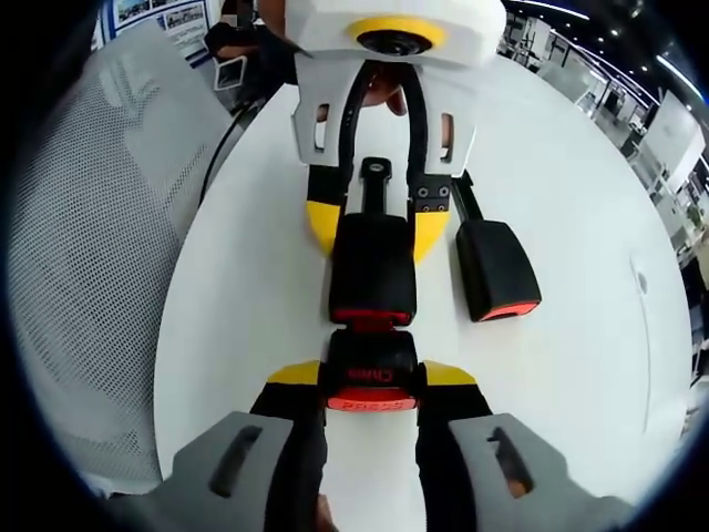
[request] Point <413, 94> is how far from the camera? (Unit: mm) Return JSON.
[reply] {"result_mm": 94}
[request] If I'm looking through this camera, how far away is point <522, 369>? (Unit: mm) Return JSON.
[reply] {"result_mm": 132}
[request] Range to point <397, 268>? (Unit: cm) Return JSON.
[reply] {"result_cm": 13.4}
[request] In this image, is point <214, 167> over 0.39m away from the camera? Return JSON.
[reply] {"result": false}
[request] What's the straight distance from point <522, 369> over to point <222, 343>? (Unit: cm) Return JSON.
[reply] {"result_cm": 21.8}
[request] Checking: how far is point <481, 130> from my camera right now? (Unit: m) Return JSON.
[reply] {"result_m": 0.272}
